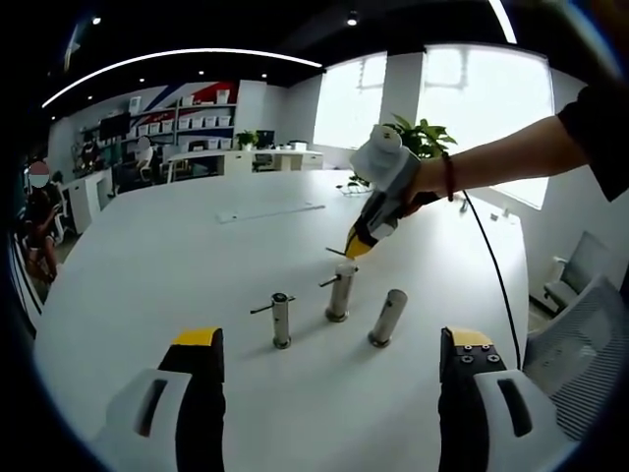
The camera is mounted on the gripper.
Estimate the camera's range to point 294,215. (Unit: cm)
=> 50.8 cm
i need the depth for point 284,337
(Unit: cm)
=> 17.9 cm
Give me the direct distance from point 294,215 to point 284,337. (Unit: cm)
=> 36.4 cm
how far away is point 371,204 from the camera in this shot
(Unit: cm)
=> 31.1 cm
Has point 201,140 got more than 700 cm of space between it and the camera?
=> no
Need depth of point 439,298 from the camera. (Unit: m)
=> 0.276 m
